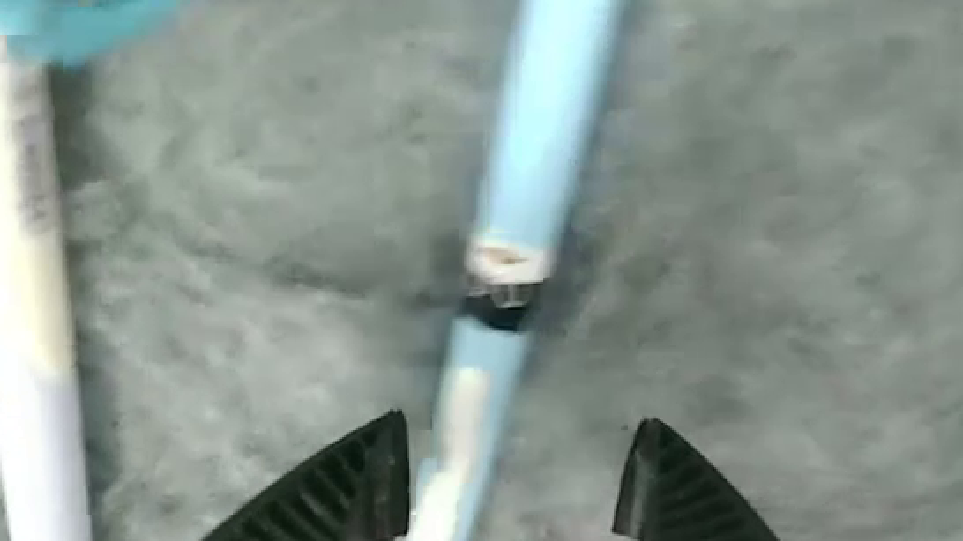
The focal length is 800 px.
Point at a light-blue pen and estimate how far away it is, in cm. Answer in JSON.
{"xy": [521, 194], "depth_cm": 11.3}
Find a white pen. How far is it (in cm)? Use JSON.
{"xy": [6, 284], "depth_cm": 12.1}
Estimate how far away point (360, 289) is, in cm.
12.6
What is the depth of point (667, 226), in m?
0.121
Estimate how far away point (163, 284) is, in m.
0.126
